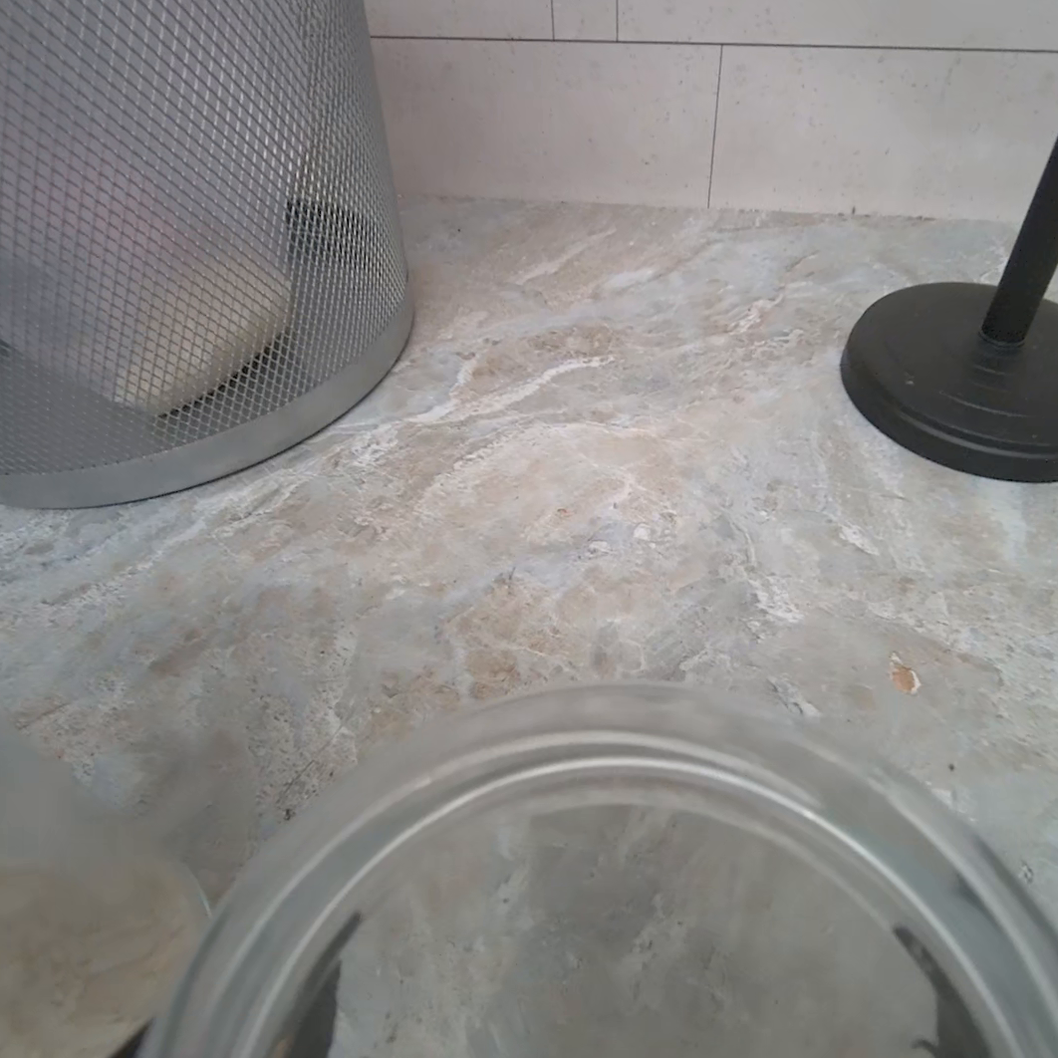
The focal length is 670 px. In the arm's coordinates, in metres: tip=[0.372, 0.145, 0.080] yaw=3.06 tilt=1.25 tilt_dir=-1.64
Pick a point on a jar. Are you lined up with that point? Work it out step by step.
Jar: pixel (615, 890)
Going straight down, the gripper lands at: (627, 1022)
Offset right in the picture ~ -0.003 m
Offset up in the picture ~ 0.024 m
Picture right, in the arm's axes = (cos(yaw), sin(yaw)) = (cos(3.06), sin(3.06)) = (-0.997, 0.082)
Picture up, in the arm's axes = (-sin(yaw), cos(yaw)) = (-0.082, -0.997)
Move = offset right * picture right + offset up * picture up = -0.003 * (-0.997, 0.082) + 0.024 * (-0.082, -0.997) = (0.001, -0.024) m
Target = tip + move = (0.372, 0.145) + (0.001, -0.024) = (0.373, 0.121) m
Distance to move = sqrt(0.001**2 + (-0.024)**2) = 0.024 m
Lined up (within 0.02 m)? 0.024 >= 0.02, so no
